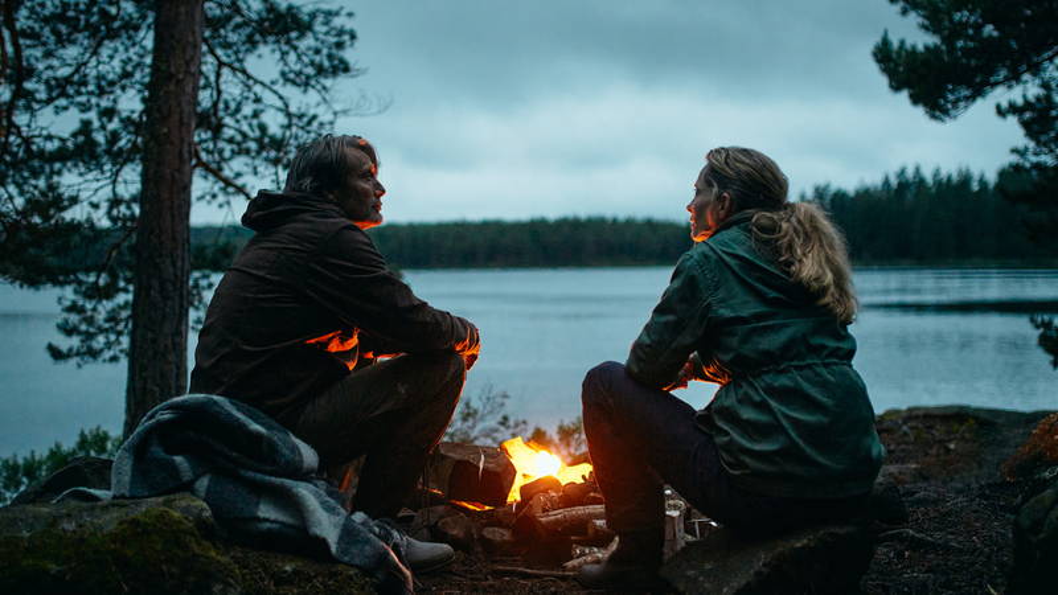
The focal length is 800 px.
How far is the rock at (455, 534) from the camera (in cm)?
363.5
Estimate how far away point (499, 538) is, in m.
3.674
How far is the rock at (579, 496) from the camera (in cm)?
399.4
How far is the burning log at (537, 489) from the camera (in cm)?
408.2
